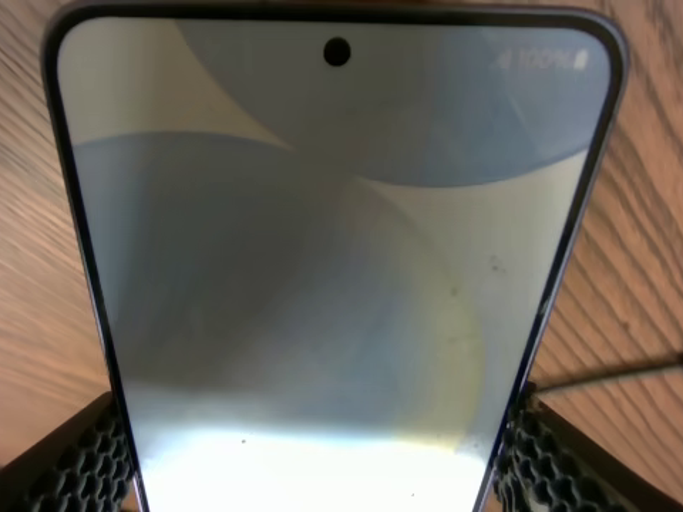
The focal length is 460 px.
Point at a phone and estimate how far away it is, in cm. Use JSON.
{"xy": [330, 158], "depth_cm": 6.5}
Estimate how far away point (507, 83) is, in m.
0.061
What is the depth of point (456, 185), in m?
0.067
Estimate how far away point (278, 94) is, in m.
0.062
